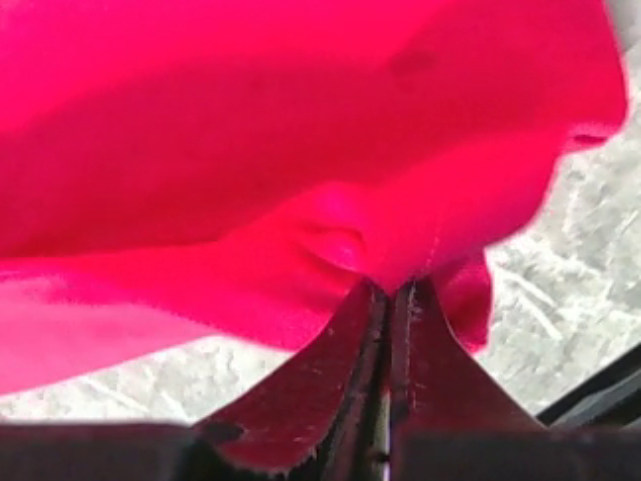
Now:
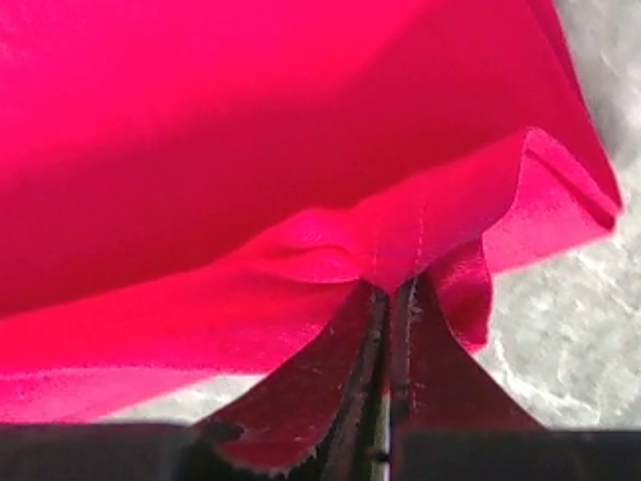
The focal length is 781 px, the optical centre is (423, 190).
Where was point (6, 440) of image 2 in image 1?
on the gripper
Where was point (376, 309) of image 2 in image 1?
on the gripper
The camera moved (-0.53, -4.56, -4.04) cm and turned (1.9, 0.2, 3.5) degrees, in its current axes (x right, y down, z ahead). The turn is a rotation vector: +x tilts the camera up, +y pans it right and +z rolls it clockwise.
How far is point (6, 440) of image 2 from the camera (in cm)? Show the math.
Same point in image 1: it moves with the camera, so can't triangulate
Depth ≈ 3.4 cm
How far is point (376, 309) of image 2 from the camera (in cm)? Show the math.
Same point in image 1: it moves with the camera, so can't triangulate
Depth ≈ 12.0 cm
